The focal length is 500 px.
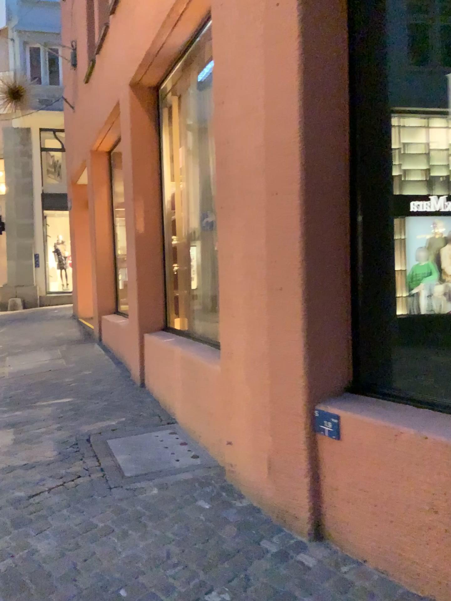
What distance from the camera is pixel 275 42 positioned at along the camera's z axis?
235 cm

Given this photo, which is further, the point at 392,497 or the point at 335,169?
the point at 335,169

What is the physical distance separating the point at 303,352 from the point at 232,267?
76cm

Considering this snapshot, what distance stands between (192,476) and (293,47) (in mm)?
2463

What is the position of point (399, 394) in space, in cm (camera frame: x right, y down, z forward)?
(79, 45, 224)

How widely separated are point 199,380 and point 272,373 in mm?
1251

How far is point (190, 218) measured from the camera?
191 inches

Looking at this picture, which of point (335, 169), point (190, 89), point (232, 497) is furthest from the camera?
point (190, 89)

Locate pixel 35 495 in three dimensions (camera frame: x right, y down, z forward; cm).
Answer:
(-112, 119, 295)

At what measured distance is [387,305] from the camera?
7.62 feet

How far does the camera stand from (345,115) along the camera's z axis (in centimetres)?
240

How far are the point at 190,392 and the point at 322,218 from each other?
6.52 ft

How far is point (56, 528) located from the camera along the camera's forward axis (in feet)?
8.49

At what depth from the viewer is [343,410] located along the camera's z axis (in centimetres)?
220

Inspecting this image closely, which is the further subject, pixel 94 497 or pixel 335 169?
pixel 94 497

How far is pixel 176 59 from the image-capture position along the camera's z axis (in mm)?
4645

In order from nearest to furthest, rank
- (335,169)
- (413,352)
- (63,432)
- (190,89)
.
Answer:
1. (413,352)
2. (335,169)
3. (63,432)
4. (190,89)

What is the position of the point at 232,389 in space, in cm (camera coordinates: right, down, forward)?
(5, 56, 293)

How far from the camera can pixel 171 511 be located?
2670 millimetres

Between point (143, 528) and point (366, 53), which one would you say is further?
point (143, 528)

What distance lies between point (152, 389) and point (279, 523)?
8.49 ft

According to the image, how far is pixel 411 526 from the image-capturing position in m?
1.93

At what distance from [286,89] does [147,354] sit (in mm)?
3283
